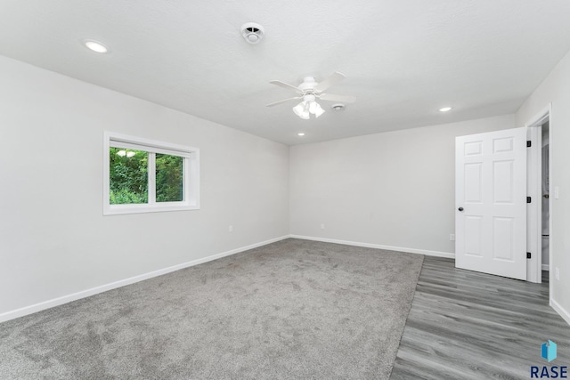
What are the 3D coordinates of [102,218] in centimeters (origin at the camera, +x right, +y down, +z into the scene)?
(-222, 35, 289)

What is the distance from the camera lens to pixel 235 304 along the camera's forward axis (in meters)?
2.52

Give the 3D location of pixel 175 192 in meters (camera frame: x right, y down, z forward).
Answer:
(-1.81, 0.04, 3.94)

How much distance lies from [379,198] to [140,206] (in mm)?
4361

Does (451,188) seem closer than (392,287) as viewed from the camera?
No

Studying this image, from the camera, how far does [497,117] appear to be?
3953mm

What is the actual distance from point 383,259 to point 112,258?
4088 millimetres

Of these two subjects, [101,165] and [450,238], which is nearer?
[101,165]

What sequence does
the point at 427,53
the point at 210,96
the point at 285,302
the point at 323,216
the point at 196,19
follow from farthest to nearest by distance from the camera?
the point at 323,216
the point at 210,96
the point at 285,302
the point at 427,53
the point at 196,19

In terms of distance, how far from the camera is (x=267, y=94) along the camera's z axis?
9.91ft

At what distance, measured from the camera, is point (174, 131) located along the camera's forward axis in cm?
364

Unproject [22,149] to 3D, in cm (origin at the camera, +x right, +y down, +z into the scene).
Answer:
(-258, -40, 233)

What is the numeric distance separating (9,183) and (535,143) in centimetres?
603

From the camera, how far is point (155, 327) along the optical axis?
2.11m

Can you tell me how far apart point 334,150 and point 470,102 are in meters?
2.68

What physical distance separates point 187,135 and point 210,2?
8.30 ft

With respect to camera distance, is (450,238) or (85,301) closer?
(85,301)

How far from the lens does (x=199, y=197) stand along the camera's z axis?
4.01 m

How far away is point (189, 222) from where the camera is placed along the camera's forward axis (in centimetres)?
387

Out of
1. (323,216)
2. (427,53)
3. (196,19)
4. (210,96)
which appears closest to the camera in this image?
(196,19)

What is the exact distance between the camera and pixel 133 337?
1952 mm

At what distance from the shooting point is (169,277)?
3357mm

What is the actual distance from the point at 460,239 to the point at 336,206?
7.98 ft
